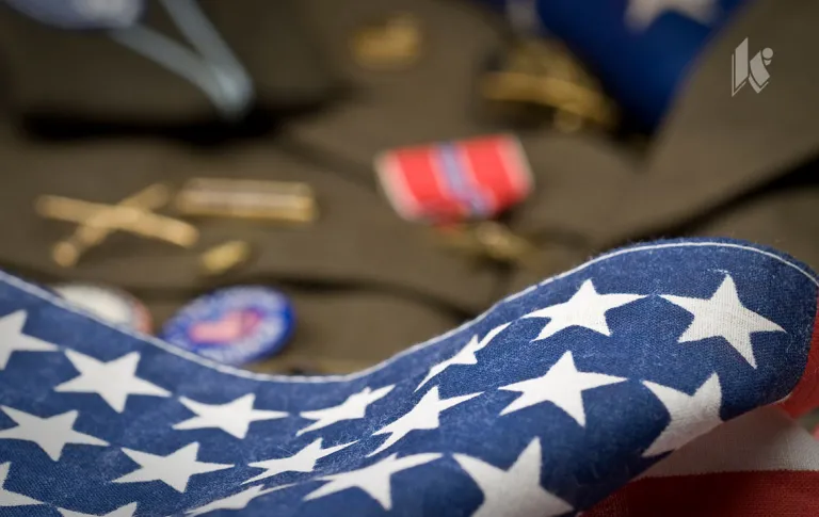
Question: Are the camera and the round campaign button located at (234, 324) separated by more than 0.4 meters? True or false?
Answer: false

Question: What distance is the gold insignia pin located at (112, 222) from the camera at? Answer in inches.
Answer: 10.2 inches

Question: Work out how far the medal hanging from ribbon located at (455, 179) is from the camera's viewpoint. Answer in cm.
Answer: 27.1 centimeters

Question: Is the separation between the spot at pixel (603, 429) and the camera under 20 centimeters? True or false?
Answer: true

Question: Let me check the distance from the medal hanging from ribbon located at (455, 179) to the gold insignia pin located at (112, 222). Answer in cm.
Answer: 7.6 centimeters

